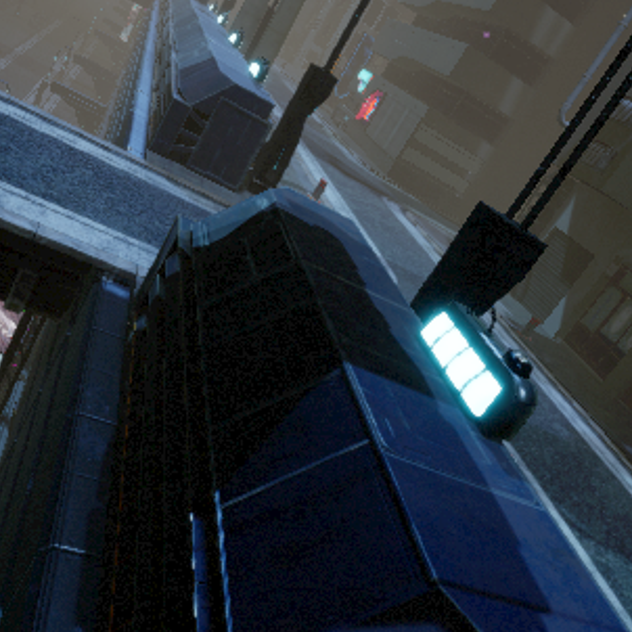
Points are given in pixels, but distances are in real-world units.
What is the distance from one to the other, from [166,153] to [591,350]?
12.2 meters

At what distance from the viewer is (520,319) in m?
18.8

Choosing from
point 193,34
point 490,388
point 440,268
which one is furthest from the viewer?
point 193,34

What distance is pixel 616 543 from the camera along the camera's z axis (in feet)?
30.6

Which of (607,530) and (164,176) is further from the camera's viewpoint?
(164,176)

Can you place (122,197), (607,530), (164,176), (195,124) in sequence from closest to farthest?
(607,530) < (122,197) < (164,176) < (195,124)

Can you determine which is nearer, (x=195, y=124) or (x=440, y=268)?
(x=440, y=268)

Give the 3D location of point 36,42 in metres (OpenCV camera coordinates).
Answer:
(-29.90, -29.38, 71.27)

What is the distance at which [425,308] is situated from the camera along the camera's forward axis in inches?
267

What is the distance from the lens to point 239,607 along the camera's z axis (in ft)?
9.83

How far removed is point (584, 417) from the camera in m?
13.9

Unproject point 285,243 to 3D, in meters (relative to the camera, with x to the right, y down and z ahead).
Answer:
(-0.26, -0.64, 5.81)

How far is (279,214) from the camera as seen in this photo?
638 cm

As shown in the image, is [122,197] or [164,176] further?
[164,176]

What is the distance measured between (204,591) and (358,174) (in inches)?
959

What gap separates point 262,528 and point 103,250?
6.08 m

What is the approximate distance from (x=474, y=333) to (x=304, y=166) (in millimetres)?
17276

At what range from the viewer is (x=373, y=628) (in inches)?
106

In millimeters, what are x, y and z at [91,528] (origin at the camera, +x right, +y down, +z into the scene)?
(-1634, 1536, 4909)

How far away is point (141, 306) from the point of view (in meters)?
7.36

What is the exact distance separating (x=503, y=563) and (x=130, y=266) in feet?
21.2

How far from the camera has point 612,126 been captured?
58.8 feet

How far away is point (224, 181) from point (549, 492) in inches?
343
